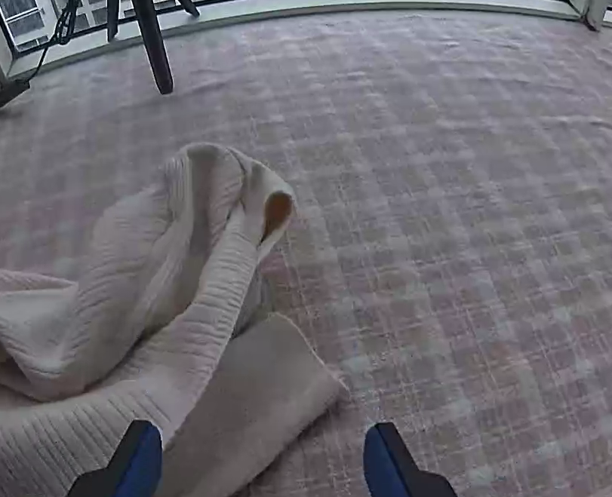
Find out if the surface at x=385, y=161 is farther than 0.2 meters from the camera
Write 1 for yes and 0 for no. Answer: 1
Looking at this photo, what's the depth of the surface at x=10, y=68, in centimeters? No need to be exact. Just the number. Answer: 50
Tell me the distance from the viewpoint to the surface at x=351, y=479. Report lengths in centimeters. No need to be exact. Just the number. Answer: 21
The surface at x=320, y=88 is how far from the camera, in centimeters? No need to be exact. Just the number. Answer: 43
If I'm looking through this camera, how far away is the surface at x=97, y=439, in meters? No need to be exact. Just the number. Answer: 0.17
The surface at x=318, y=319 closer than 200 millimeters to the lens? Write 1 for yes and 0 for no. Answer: 0
